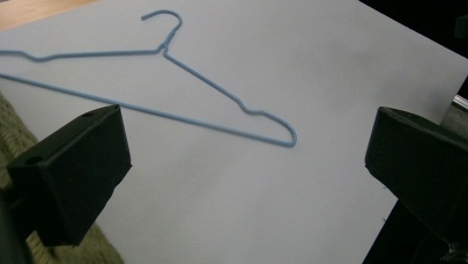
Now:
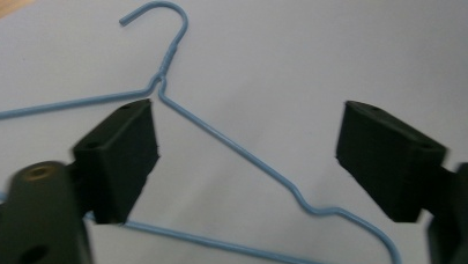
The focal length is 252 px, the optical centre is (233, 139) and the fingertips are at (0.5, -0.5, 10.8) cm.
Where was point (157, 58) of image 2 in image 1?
[163, 36]
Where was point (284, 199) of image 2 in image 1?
[233, 105]
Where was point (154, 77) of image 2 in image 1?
[161, 44]
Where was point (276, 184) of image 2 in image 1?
[228, 99]
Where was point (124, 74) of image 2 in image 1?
[143, 42]
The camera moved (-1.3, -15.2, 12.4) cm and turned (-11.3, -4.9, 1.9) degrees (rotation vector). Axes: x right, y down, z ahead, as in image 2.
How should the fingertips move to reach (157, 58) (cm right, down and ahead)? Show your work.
In image 1: (163, 36)
Lens distortion: small
Without the rotation = (163, 36) rotated by (11.3, 4.9, -1.9) degrees = (175, -22)
Disparity in y = -22 - 58 = -80 px
Pixels from centre = -22 - 139 = -161 px
Depth = (focal length * move down - pixels from centre * move ahead) / disparity = (252 * (-15.2) - (-161) * 12.4) / (-80) = (-3830.4 - (-1996.4)) / (-80) = -1834 / (-80) = 22.9 cm
Right of the camera = (x - centre x) * depth / focal length = (157 - 233) * 22.9 / 252 = -6.9 cm
Down from the camera = (y - centre y) * depth / focal length = (58 - 139) * 22.9 / 252 = -7.4 cm
Offset = (right, down, depth) - fingertips = (-6.9, -7.4, 22.9) - (0.5, -0.5, 10.8) = (-7.4, -6.9, 12.1) cm
Between the fingers? no
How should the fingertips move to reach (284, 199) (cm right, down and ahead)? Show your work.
In image 1: (233, 105)
Lens distortion: small
Without the rotation = (233, 105) rotated by (11.3, 4.9, -1.9) degrees = (253, 52)
Disparity in y = 52 - 199 = -147 px
Pixels from centre = 52 - 139 = -87 px
Depth = (focal length * move down - pixels from centre * move ahead) / disparity = (252 * (-15.2) - (-87) * 12.4) / (-147) = (-3830.4 - (-1078.8)) / (-147) = -2751.6 / (-147) = 18.7 cm
Right of the camera = (x - centre x) * depth / focal length = (284 - 233) * 18.7 / 252 = 3.8 cm
Down from the camera = (y - centre y) * depth / focal length = (199 - 139) * 18.7 / 252 = 4.5 cm
Offset = (right, down, depth) - fingertips = (3.8, 4.5, 18.7) - (0.5, -0.5, 10.8) = (3.3, 5.0, 7.9) cm
Between the fingers? no
